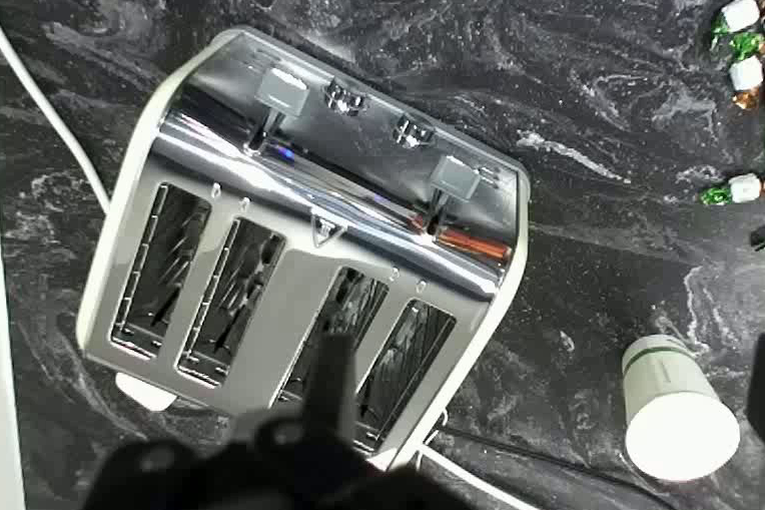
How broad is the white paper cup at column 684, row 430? 8.1 centimeters
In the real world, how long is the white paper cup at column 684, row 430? 12.0 centimeters
